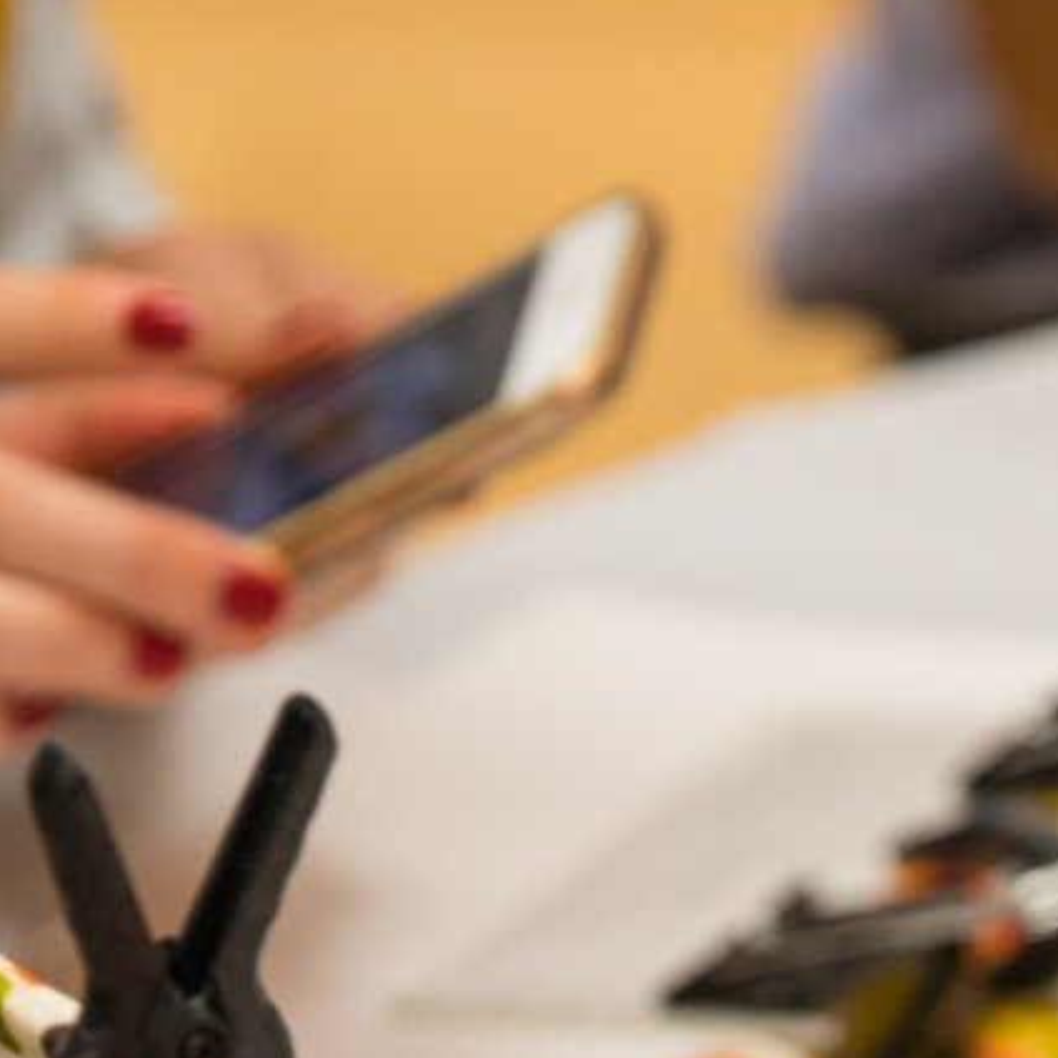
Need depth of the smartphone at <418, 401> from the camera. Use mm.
I'd estimate 1063 millimetres.
